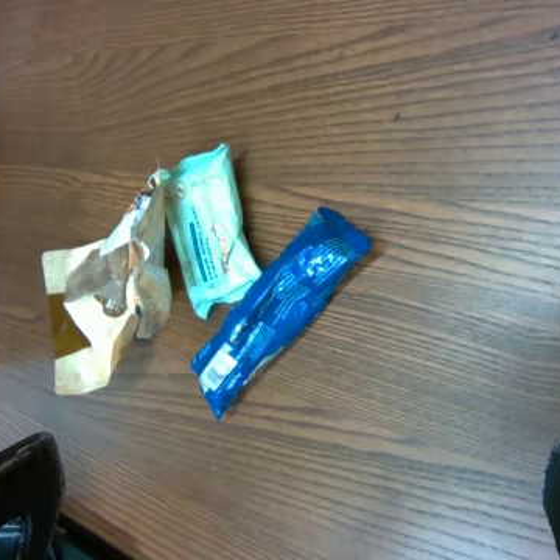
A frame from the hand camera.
If the two objects switched spots, which would shift right in the camera's view, the blue packet @ (285, 301) or the brown packet @ (106, 277)?
=> The brown packet
Suppose the brown packet @ (106, 277) leans over sideways onto the blue packet @ (285, 301). Which side of the brown packet @ (106, 277) should be propped, right or left, camera's view?
=> Right
Which of the gripper's sides, right or left, faces the green packet @ (220, 266) from the wrist camera's view?
=> Left
Which way should the gripper move sideways to bump into the green packet @ (220, 266), right or left, from the camera's view?
=> Left
